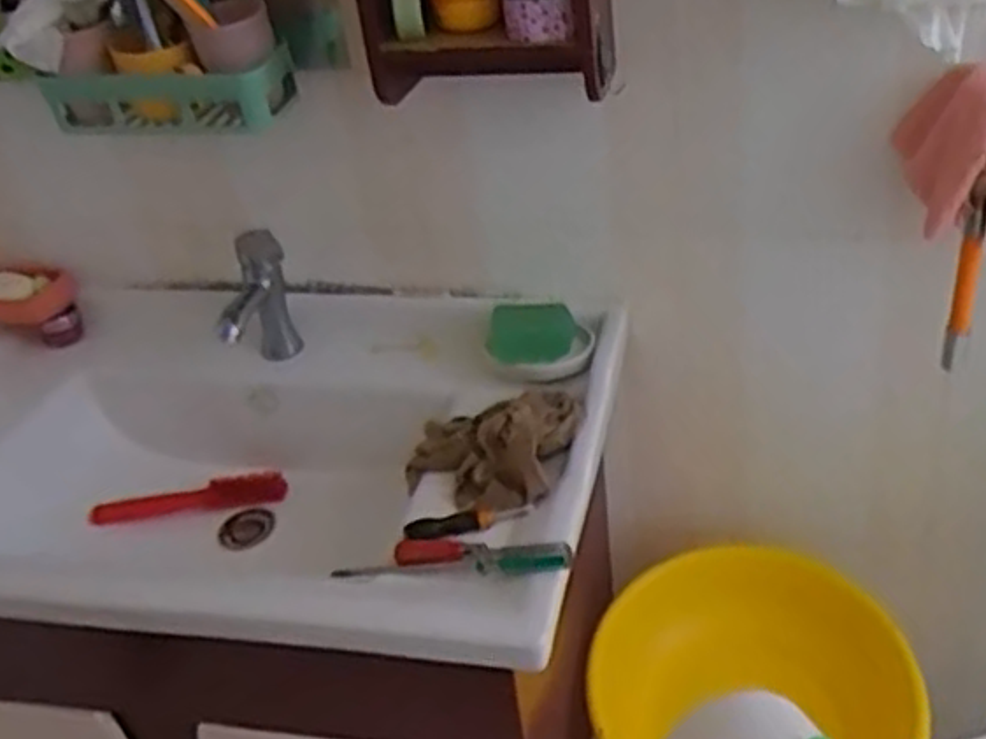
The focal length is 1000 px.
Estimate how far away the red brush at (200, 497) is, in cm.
116.8
